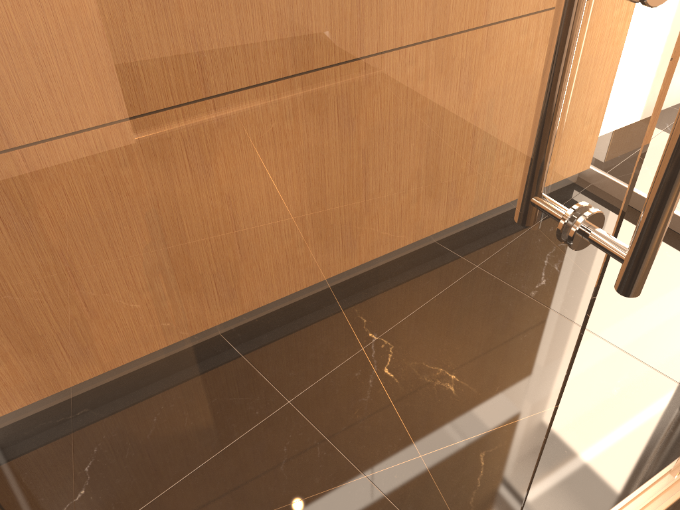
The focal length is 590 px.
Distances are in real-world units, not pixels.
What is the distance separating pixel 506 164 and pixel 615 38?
0.13 m

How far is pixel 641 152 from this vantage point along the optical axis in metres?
0.58

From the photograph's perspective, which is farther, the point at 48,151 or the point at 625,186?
the point at 625,186

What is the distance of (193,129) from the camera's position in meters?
0.32

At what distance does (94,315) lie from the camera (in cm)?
35

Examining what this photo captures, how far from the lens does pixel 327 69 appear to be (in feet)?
1.12

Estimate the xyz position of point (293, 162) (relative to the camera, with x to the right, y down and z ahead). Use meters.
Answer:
(-0.03, -0.06, 0.36)

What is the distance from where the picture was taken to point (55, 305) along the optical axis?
13.0 inches

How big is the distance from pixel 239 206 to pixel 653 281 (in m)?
2.40

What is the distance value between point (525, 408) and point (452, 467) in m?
0.13

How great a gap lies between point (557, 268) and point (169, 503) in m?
0.44

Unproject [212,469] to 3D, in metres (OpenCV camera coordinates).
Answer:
(-0.11, 0.18, 0.49)

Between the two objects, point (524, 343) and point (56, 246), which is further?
point (524, 343)

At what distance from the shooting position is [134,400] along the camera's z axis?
1.32 feet

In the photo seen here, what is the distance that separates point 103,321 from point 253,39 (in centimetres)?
19

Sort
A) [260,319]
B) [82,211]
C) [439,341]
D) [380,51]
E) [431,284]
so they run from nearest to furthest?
[82,211], [380,51], [260,319], [431,284], [439,341]

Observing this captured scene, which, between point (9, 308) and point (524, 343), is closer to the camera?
point (9, 308)

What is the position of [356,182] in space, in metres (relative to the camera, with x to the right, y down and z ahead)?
(0.01, -0.05, 0.40)

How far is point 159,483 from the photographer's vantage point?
466mm

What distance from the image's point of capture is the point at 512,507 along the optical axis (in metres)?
1.01

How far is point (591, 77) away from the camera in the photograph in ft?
1.56

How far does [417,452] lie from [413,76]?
466mm

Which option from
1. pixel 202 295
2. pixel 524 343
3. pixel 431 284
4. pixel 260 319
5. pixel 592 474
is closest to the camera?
pixel 202 295
